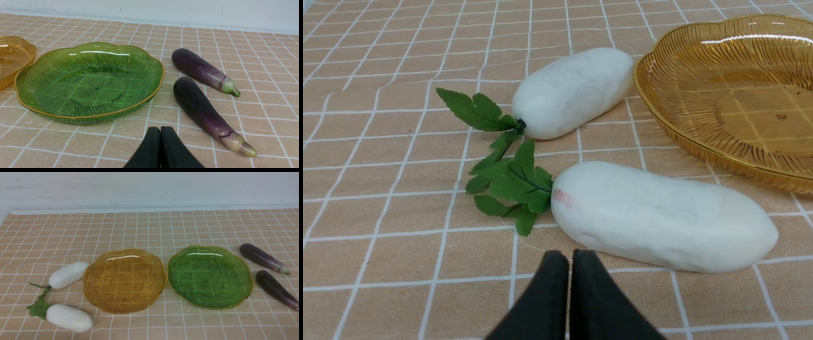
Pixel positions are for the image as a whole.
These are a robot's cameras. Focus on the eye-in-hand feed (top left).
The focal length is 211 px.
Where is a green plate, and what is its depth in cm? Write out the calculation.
Pixel: (35, 93)
Opposite edges: (17, 97), (164, 69)
Apparent size = √((164 − 17)² + (97 − 69)²) = 150 px
True size ≈ 23.4 cm
Distance from the camera = focal length × true size ÷ apparent size = 211 × 23.4 ÷ 150 = 32.9 cm
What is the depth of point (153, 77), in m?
0.399
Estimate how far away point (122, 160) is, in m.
0.269
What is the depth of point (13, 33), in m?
0.639
